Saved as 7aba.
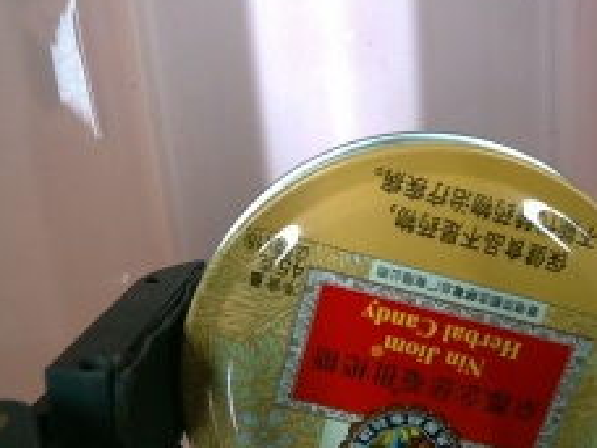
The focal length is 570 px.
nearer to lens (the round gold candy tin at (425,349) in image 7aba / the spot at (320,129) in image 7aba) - the round gold candy tin at (425,349) in image 7aba
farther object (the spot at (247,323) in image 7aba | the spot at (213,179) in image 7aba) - the spot at (213,179) in image 7aba
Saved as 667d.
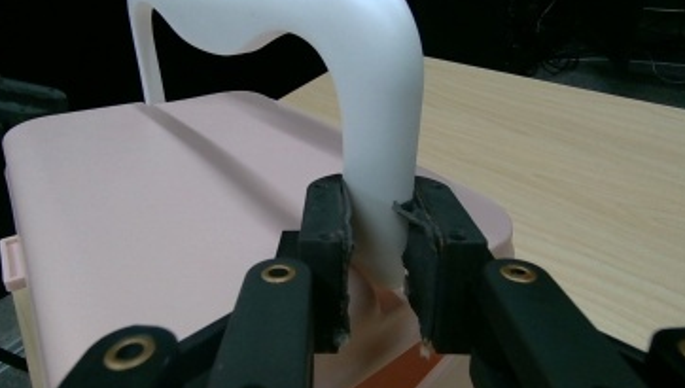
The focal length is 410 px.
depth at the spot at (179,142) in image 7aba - 20.9 cm
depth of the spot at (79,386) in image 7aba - 6.3 cm
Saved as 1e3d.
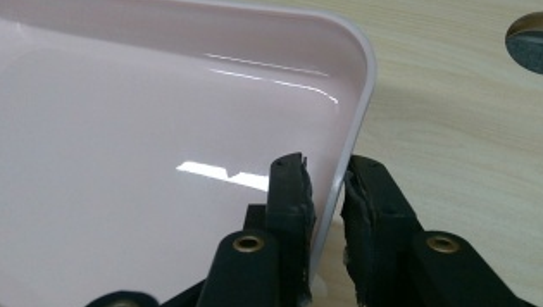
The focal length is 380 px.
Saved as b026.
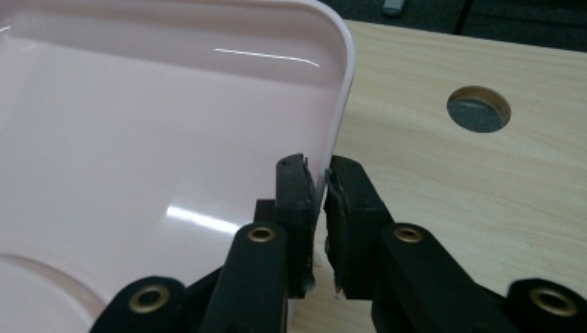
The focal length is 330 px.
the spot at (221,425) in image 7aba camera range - 7.2 cm
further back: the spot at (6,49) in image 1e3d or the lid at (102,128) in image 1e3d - the spot at (6,49) in image 1e3d
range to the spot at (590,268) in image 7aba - 6.3 cm
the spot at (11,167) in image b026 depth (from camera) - 20.5 cm
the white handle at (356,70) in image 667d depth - 8.1 cm
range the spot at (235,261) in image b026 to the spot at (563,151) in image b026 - 29.1 cm
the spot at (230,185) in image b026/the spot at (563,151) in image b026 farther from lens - the spot at (563,151) in image b026
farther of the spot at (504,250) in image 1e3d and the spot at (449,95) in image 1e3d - the spot at (449,95) in image 1e3d
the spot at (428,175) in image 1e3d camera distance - 20.7 cm
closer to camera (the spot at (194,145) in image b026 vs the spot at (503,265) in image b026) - the spot at (194,145) in image b026
